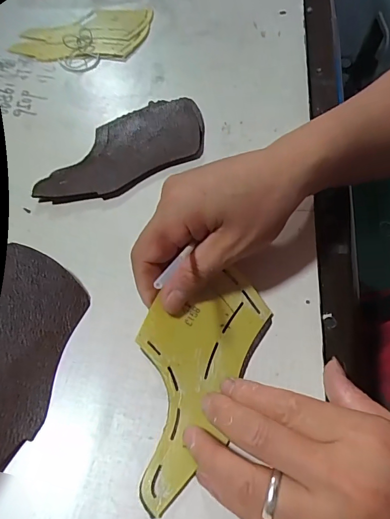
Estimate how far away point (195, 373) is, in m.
0.235
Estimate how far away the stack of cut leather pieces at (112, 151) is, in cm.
34.7
